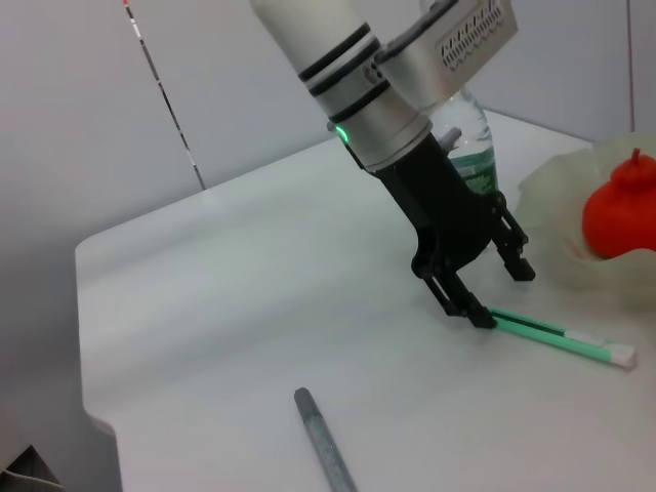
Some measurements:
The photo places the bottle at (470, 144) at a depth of 531 mm.
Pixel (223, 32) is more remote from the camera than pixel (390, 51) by 482 mm.
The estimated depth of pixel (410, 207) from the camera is 440 mm.
